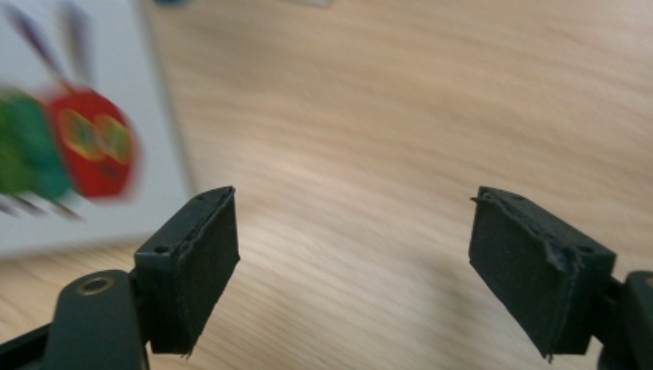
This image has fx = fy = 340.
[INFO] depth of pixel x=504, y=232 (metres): 0.08
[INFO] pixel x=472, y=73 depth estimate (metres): 0.17
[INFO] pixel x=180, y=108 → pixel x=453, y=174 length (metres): 0.14
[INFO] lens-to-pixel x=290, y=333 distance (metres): 0.12
